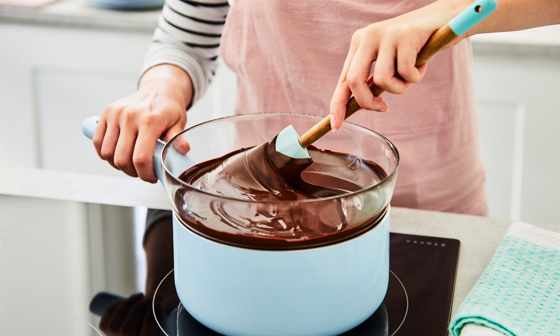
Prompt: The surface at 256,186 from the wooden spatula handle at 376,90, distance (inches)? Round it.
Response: 5

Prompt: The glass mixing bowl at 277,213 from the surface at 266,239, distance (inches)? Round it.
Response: 1

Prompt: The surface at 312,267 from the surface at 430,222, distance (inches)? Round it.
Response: 12

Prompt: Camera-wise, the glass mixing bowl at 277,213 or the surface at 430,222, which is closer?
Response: glass mixing bowl at 277,213

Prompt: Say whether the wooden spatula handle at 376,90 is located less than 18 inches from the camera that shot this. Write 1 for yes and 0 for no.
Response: 0

